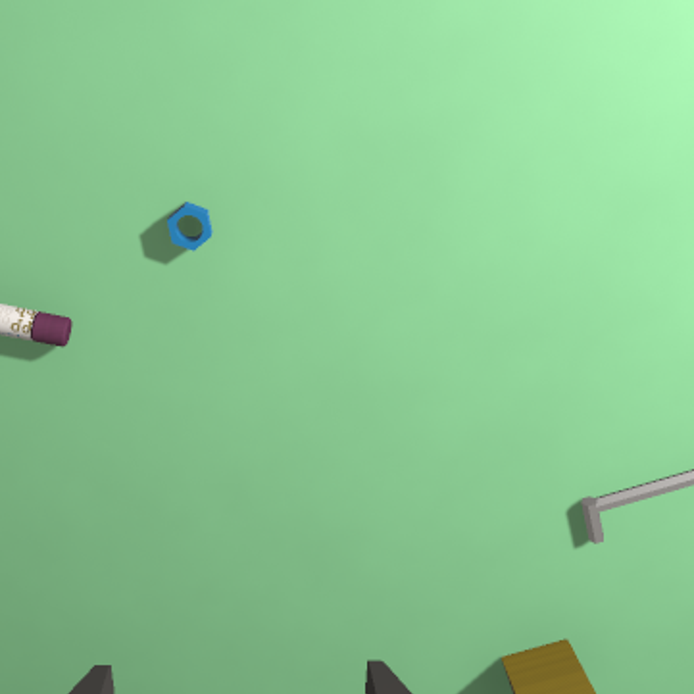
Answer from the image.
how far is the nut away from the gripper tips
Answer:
188 millimeters
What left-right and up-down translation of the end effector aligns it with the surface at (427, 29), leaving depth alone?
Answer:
67 millimeters right, 109 millimeters up
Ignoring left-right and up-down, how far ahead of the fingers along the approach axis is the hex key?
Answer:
183 millimeters
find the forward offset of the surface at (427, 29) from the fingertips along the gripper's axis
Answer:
190 millimeters
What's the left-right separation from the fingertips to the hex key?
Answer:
189 millimeters right
